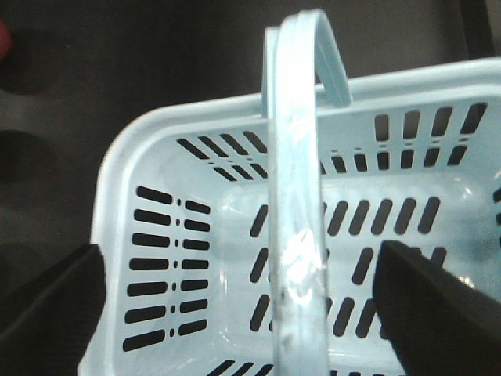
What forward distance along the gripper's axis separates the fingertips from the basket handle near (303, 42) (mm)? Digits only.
23

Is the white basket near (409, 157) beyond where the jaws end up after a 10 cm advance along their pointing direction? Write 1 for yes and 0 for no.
1

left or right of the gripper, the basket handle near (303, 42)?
right

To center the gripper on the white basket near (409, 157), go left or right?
right

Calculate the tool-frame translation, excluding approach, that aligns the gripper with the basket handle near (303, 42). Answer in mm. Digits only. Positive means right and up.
[19, 65]

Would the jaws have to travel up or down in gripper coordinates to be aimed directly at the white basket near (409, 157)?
down

